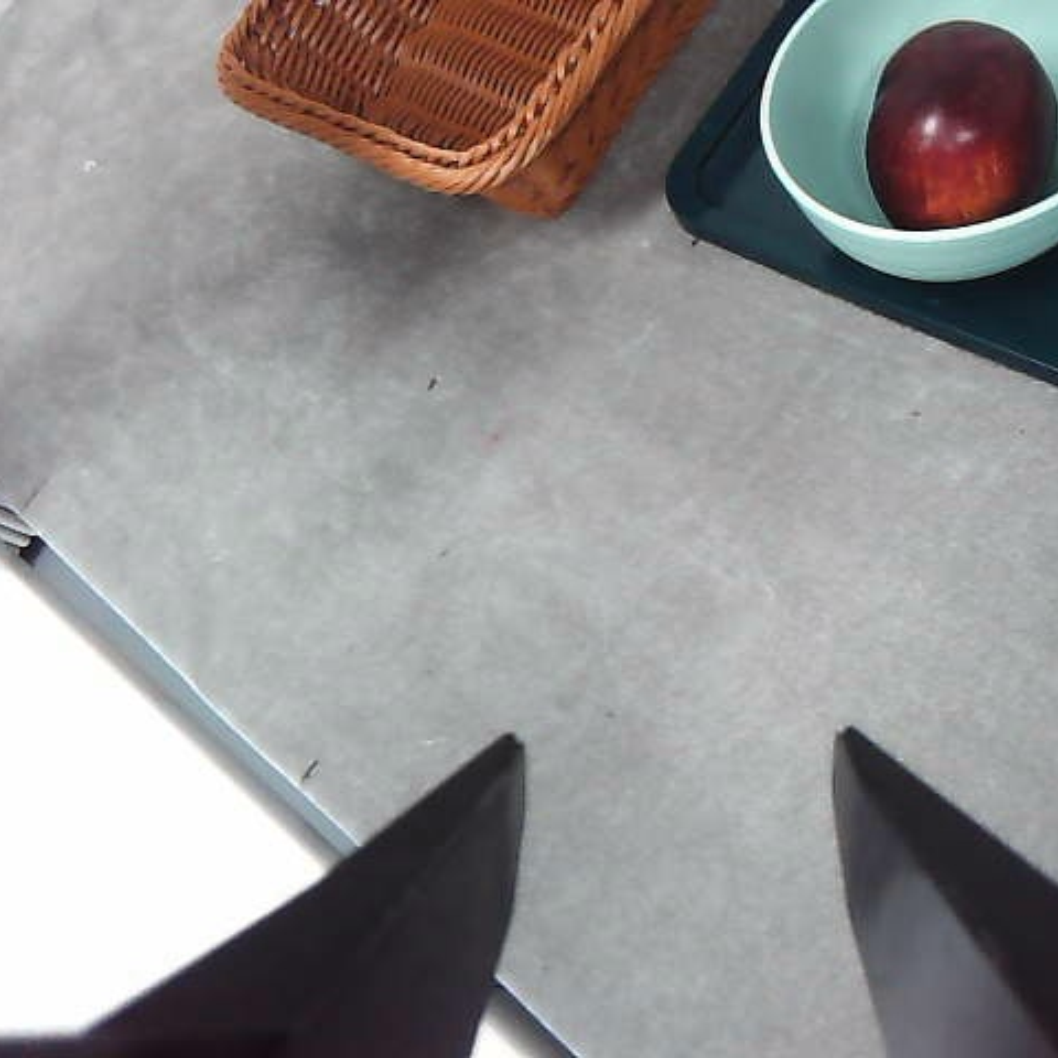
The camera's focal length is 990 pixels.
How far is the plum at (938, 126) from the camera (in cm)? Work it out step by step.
Physical size ≈ 5.6 cm
Endpoints: (869, 126), (1056, 126)
Apparent size = 1056 - 869 = 187 px
Depth = focal length * physical size / apparent size = 990 * 5.6 / 187 = 29.6 cm
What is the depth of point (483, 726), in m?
0.34
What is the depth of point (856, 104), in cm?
35.3
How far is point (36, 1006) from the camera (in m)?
0.36
